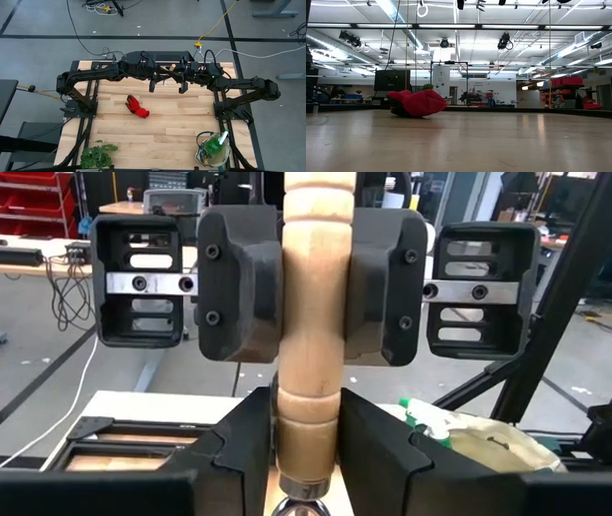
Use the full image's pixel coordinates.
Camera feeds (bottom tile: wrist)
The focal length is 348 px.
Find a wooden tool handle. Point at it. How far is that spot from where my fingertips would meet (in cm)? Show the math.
Where the fingertips would meet: pixel (304, 406), depth ≈ 11.0 cm
Wooden tool handle: pixel (311, 320), depth ≈ 8.6 cm
Forward = object depth - fingertip depth = 8.6 - 11.0 = -2.4 cm
Right of the fingertips ≈ 0.0 cm
Down from the fingertips ≈ -2.5 cm
Distance = sqrt(forward^2 + right^2 + down^2) = sqrt((-2.4)^2 + 0.0^2 + (-2.5)^2) = 3.5 cm
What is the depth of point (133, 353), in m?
2.56
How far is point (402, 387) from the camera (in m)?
2.47
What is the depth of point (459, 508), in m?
0.04
